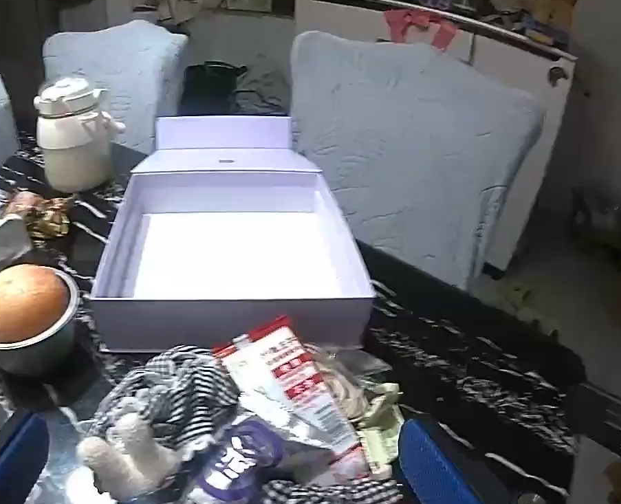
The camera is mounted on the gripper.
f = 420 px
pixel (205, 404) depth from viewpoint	0.260 m
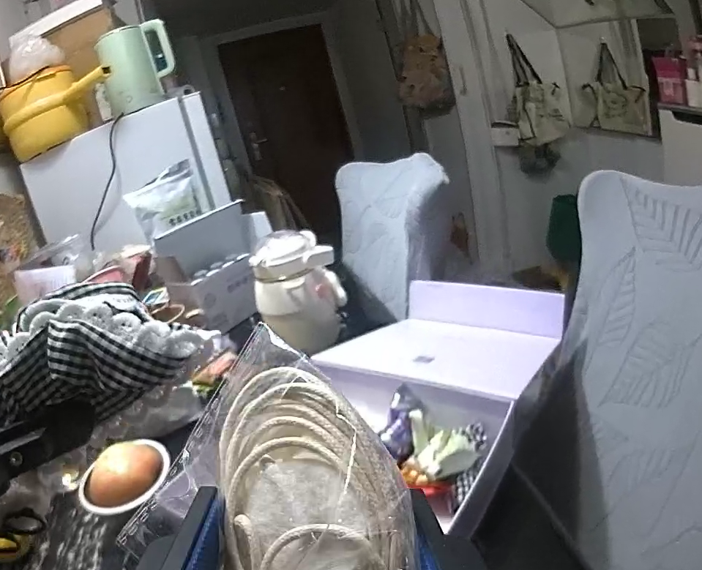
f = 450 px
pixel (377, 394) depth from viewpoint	0.434 m
